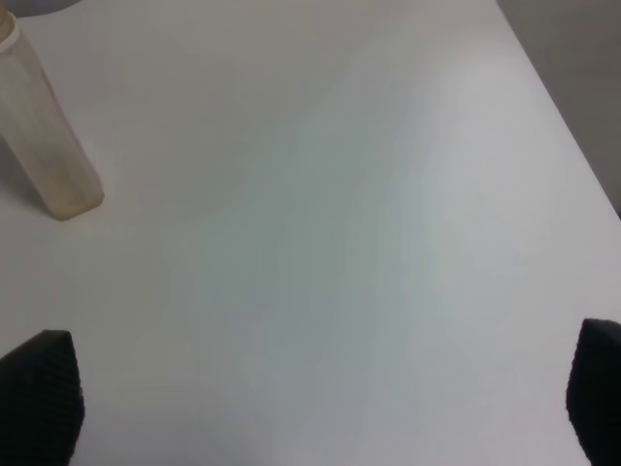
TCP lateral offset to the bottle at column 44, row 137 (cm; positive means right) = -20
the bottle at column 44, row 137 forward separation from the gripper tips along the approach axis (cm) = 34
